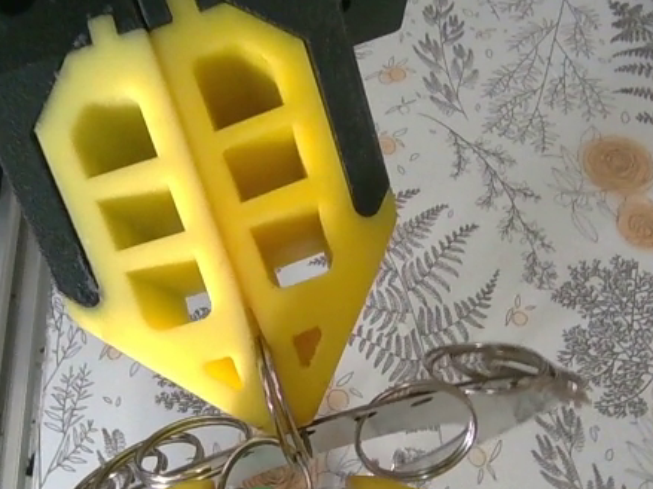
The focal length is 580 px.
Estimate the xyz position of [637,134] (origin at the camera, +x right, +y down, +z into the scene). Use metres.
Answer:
(0.179, -0.063, 0.355)

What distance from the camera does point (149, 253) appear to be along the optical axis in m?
0.08

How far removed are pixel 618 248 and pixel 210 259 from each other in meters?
0.29

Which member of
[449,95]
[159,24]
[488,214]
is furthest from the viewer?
[449,95]

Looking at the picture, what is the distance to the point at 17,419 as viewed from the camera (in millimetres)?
268

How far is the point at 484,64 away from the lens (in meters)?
0.38

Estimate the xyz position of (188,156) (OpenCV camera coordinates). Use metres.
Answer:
(-0.020, -0.012, 0.082)

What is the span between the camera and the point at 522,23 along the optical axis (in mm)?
404

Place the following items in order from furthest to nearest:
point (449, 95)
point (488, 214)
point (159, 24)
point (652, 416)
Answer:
point (449, 95) → point (488, 214) → point (652, 416) → point (159, 24)

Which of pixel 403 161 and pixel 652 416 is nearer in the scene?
pixel 652 416

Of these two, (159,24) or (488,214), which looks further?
(488,214)

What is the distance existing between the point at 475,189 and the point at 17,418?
0.887 ft

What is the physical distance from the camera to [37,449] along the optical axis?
0.26m

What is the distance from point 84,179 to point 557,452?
0.25 metres

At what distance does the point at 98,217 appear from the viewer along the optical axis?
0.08 meters

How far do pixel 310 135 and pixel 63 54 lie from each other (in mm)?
37

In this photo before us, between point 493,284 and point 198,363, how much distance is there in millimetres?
242

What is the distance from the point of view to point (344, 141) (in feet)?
0.28

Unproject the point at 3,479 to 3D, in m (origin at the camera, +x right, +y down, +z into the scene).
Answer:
(-0.153, 0.111, 0.254)

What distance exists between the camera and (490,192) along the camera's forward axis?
0.33 metres

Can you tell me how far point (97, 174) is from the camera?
8.5 centimetres

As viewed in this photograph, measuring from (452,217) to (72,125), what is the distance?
0.873ft

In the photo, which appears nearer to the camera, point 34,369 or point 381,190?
point 381,190
